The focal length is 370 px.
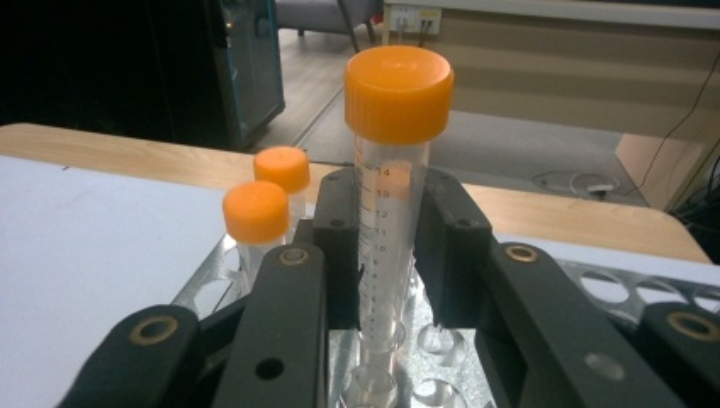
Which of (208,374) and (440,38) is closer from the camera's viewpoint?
(208,374)

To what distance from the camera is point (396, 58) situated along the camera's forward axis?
0.065m

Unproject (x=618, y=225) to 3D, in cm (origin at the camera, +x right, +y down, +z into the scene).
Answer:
(24.9, 2.0, 35.2)

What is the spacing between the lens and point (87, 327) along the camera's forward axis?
0.732 ft

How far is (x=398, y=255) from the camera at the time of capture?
88 millimetres

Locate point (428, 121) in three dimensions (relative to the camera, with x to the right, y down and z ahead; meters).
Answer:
(0.012, -0.014, 0.062)

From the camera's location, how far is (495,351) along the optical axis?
0.072 meters

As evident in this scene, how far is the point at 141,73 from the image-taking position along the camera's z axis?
1203mm

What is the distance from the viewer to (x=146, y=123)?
1327 millimetres

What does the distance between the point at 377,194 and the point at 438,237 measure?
0.68 inches

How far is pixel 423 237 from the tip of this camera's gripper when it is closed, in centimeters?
2.4

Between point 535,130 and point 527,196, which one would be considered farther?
point 535,130

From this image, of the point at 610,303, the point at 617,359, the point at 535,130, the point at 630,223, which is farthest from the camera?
the point at 535,130

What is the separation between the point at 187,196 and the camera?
336 millimetres

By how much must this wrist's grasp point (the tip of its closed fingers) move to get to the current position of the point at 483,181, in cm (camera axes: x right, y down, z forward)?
(54.4, -11.0, 154.4)

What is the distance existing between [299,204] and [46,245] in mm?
252

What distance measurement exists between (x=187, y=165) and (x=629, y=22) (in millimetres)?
1271

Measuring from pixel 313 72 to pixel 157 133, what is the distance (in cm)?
176.1

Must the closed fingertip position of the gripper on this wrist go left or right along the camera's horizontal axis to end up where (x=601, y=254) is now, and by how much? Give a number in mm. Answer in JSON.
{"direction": "right", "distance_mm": 186}

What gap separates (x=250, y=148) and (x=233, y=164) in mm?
1387

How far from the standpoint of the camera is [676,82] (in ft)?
3.760

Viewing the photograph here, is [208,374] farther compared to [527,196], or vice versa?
[527,196]

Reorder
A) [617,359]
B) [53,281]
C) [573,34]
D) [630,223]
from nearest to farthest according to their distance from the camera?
[617,359]
[53,281]
[630,223]
[573,34]

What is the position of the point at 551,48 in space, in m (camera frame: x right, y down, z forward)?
(0.625, -0.508, 1.199)

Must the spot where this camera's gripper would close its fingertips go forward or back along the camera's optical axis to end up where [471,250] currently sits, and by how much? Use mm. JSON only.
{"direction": "back", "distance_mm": 36}

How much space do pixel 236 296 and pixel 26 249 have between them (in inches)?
9.12

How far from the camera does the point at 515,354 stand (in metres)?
0.069
